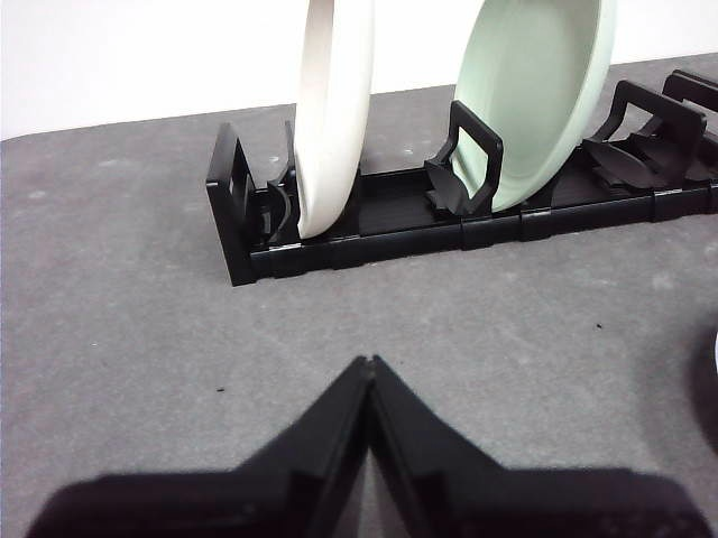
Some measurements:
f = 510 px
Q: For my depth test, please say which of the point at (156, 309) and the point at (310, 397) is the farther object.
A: It's the point at (156, 309).
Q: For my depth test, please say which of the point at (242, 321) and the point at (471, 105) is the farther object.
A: It's the point at (471, 105).
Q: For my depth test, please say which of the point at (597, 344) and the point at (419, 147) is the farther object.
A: It's the point at (419, 147).
